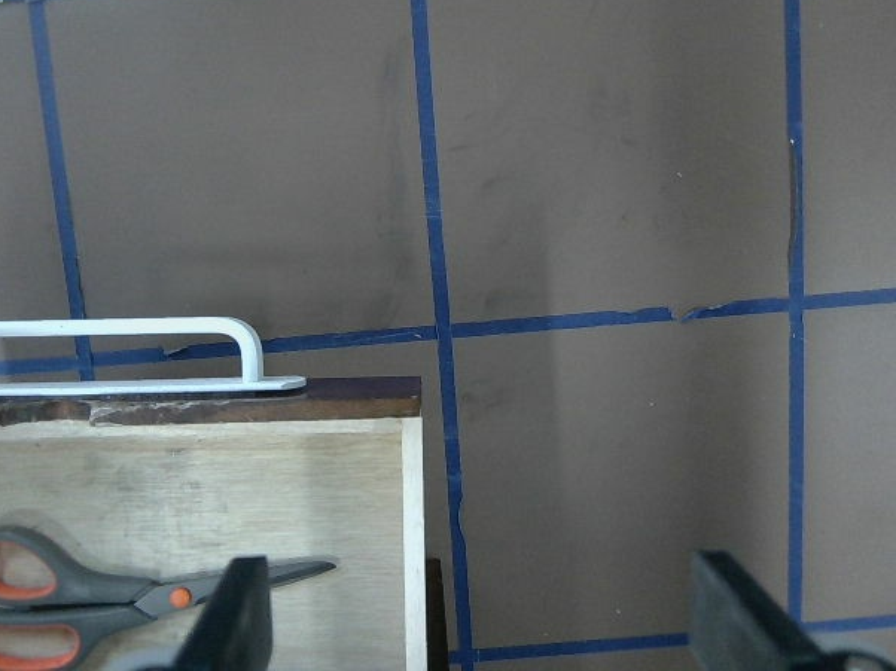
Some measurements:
Prompt: Where does the scissors sit laterally compared with the fingertips? I need it in cm.
Response: left: 19.1 centimetres

Prompt: tell me up or down in the wrist image to point at the scissors
Response: down

Prompt: how much further does the gripper need to advance to be level with the scissors
I need it in cm.
Response: 18.9 centimetres

